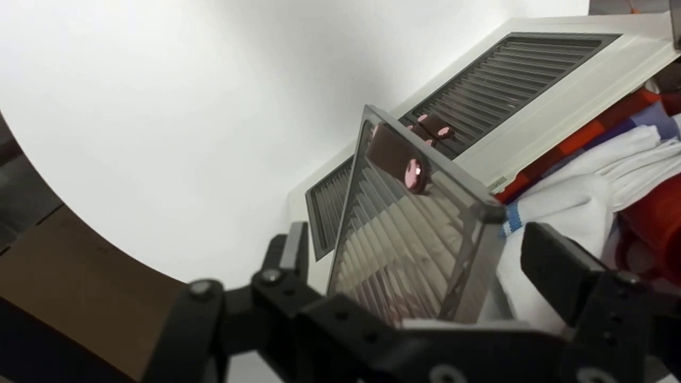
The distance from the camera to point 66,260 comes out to 107.0 centimetres.
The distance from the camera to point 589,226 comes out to 30.1 centimetres.
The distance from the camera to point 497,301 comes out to 33.5 centimetres.
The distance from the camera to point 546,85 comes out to 40.4 centimetres.
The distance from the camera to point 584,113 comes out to 34.8 centimetres.
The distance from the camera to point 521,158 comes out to 35.7 centimetres.
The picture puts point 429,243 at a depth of 18.4 centimetres.
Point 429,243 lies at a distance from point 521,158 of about 21.9 centimetres.
